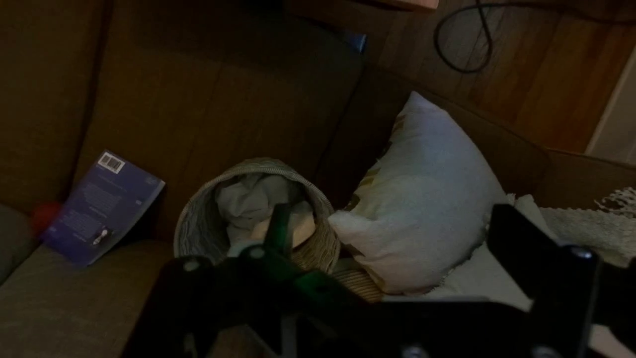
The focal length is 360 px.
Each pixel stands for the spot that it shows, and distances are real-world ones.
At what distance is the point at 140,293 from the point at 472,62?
1.281m

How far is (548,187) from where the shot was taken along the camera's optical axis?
890mm

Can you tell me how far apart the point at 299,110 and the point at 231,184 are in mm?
232

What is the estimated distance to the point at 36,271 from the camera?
75.6 cm

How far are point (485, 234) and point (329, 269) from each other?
297 mm

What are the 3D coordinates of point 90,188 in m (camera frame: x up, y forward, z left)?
(-0.018, 0.827, 0.520)

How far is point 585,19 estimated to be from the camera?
52.61 inches

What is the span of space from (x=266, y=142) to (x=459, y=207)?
44.1 centimetres

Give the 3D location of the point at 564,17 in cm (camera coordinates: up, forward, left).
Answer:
(59.2, 132.8, -89.1)

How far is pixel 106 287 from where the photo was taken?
0.747 meters

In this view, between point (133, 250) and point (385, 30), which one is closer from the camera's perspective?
point (133, 250)

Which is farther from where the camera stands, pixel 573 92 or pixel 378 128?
pixel 573 92

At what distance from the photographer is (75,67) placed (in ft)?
2.590

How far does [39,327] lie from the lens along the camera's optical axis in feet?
2.158

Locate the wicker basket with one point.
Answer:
(198, 214)

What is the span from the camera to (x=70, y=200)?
822 mm

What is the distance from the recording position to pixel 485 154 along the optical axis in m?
0.881

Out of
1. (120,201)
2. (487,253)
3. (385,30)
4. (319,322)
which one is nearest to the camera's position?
(319,322)

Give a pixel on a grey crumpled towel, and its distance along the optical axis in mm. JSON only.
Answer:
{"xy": [258, 196], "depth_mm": 763}
